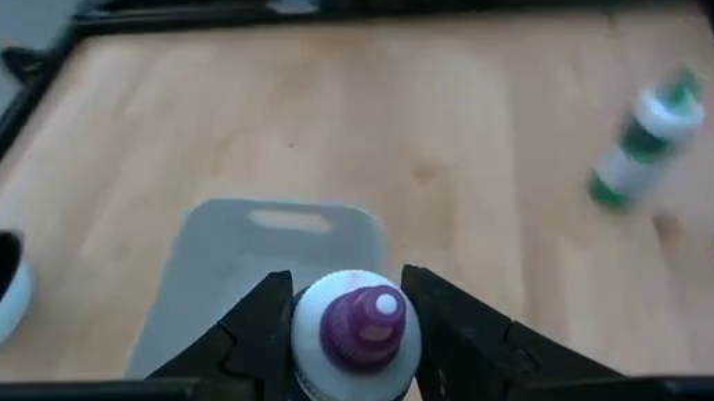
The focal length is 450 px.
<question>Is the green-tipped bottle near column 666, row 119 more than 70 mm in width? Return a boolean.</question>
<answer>False</answer>
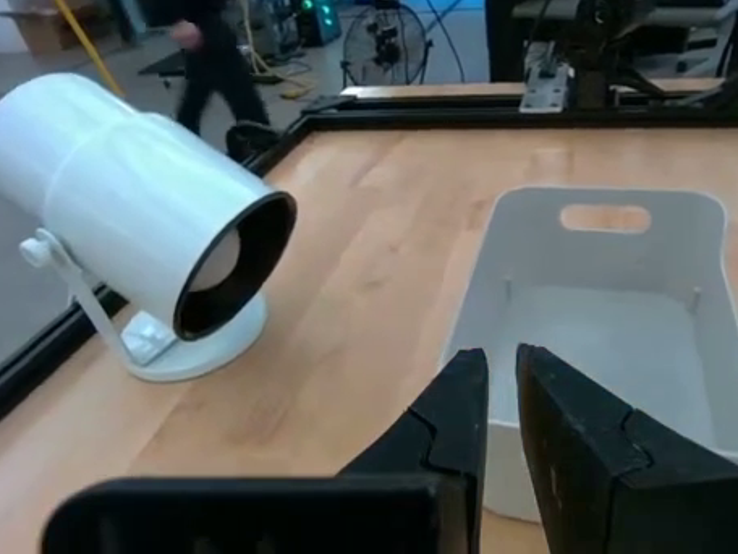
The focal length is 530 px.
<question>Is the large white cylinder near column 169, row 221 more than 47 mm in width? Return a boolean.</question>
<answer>True</answer>
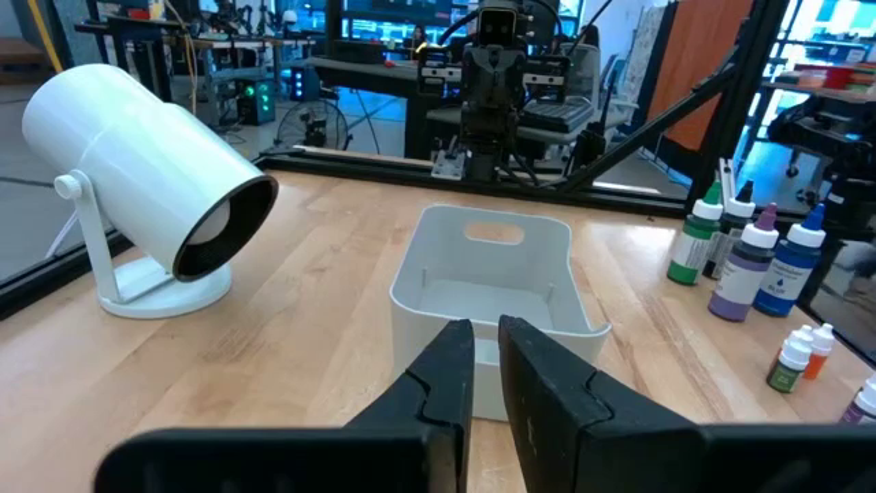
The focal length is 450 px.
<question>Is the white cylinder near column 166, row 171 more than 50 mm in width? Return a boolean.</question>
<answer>True</answer>
